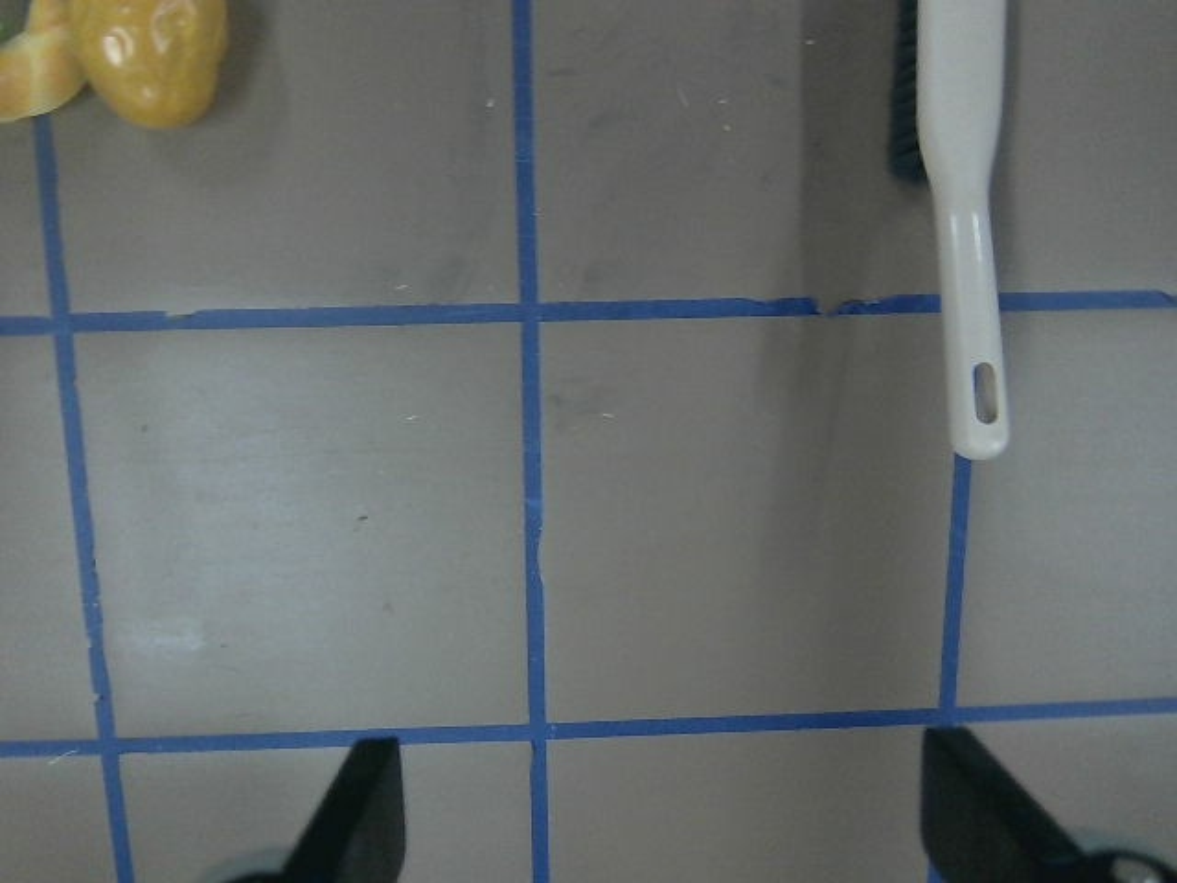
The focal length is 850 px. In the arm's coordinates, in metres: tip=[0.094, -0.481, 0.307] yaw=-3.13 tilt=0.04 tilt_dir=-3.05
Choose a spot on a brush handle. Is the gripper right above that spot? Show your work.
Brush handle: pixel (962, 32)
Going straight down, the gripper lands at: (597, 493)
Error right in the image ≈ 0.169 m
Error up in the image ≈ 0.217 m
Image right, in the arm's axes = (cos(yaw), sin(yaw)) = (cos(-3.13), sin(-3.13)) = (-1.000, -0.012)
Image up, in the arm's axes = (-sin(yaw), cos(yaw)) = (0.012, -1.000)
Move = error right × image right + error up × image up = 0.169 × (-1.000, -0.012) + 0.217 × (0.012, -1.000) = (-0.166, -0.219) m
Target = tip + move = (0.094, -0.481) + (-0.166, -0.219) = (-0.072, -0.700) m
Length of the move = √((-0.166)² + (-0.219)²) = 0.275 m
Lined up (within 0.02 m)? 0.275 ≥ 0.02, so no
